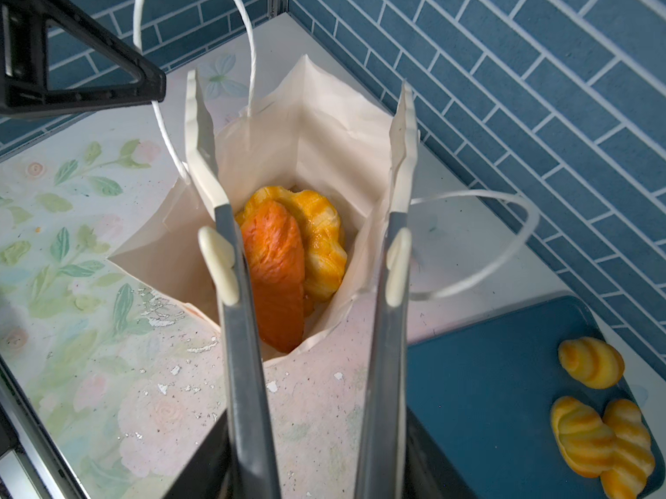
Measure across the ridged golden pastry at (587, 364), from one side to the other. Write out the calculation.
Actual size ≈ 6.7 cm
Opposite edges: (578, 380), (602, 341)
Apparent size = sqrt((602 - 578)^2 + (380 - 341)^2) = 46 px
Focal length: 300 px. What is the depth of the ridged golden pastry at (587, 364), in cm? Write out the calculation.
Distance = focal length * actual size / apparent size = 300 * 6.7 / 46 = 43.7 cm
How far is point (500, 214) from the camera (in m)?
0.570
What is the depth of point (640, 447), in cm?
41.3
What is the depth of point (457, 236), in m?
0.529
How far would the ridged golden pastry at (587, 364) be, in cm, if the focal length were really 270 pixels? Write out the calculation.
Distance = focal length * actual size / apparent size = 270 * 6.7 / 46 = 39.3 cm
